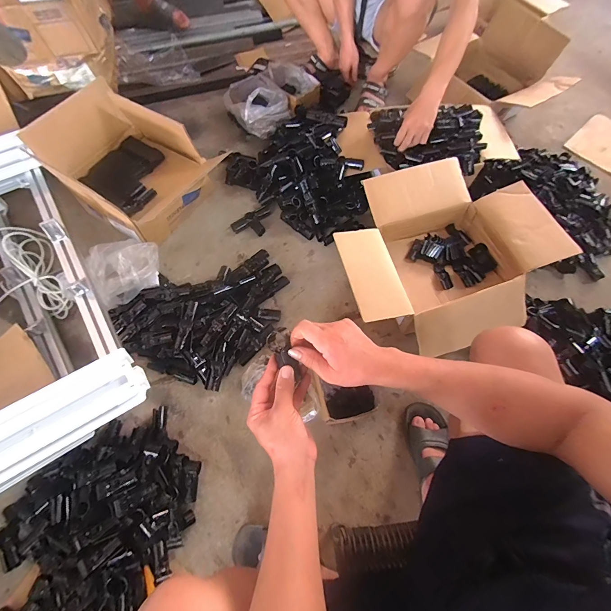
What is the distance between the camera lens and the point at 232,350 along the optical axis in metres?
0.814

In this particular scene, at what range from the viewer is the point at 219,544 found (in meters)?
0.691

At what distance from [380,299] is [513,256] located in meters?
0.384

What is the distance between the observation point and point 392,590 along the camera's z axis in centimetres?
49.6

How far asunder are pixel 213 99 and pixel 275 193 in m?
0.648

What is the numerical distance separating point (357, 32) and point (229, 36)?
0.558 m

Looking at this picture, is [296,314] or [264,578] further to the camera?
[296,314]

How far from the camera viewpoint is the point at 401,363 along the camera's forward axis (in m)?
0.442

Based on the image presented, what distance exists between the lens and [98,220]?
1.014 metres

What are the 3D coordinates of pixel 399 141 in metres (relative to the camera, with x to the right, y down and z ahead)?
(0.269, -0.467, 0.899)

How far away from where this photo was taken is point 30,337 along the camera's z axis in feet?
2.583

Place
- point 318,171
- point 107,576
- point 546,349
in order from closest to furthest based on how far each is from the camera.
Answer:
point 546,349 < point 107,576 < point 318,171

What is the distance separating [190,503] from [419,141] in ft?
3.568

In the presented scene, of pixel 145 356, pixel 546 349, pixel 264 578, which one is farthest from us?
pixel 145 356

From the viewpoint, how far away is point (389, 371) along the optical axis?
432 mm

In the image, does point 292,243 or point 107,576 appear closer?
point 107,576

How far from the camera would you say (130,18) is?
1.384 meters

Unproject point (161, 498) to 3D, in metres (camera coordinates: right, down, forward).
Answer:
(-0.320, 0.427, 0.700)

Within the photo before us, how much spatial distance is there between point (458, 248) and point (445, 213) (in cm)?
11.4

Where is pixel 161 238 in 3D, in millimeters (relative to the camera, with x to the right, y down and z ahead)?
(-454, -212, 992)

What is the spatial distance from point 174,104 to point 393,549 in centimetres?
164.2

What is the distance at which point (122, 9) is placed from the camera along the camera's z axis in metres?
1.362

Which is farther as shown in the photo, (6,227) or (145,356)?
(6,227)
